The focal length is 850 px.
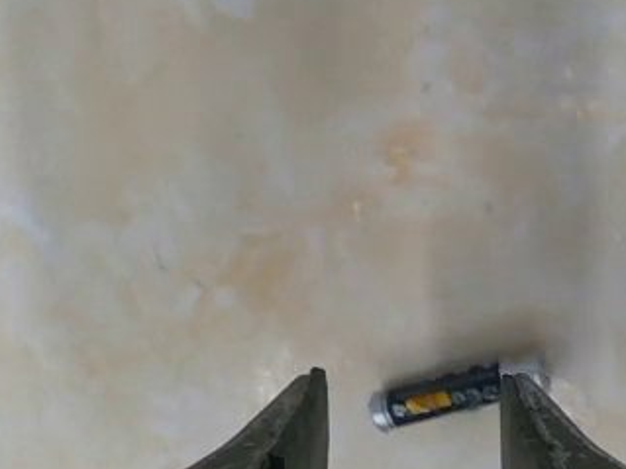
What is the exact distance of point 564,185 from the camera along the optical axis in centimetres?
17.9

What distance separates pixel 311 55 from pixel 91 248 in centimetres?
8.1

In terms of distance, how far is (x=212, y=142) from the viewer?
0.213 meters

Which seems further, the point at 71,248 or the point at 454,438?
the point at 71,248

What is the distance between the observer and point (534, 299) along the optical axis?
0.186 meters

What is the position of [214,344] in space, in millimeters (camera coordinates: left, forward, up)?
(24, 223, -28)

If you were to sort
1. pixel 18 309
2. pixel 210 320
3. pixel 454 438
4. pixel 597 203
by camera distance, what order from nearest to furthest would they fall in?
pixel 597 203, pixel 454 438, pixel 210 320, pixel 18 309

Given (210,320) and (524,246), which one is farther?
(210,320)

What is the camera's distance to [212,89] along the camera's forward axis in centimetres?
21.0

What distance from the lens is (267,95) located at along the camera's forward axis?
0.205 metres

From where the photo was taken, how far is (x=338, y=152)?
200mm

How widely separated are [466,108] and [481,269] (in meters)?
0.036

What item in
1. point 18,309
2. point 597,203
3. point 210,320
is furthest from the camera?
point 18,309

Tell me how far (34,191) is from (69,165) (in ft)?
0.046

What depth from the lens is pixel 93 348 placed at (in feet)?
0.786

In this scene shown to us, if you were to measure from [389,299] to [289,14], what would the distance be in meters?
0.069

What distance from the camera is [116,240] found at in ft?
0.754

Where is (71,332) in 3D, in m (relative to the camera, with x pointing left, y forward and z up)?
(0.065, 0.242, -0.027)

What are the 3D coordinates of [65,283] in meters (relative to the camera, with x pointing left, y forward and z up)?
(0.065, 0.239, -0.014)

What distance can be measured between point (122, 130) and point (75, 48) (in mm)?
23

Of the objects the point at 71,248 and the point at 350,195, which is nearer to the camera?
the point at 350,195

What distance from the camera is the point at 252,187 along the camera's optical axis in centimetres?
21.1
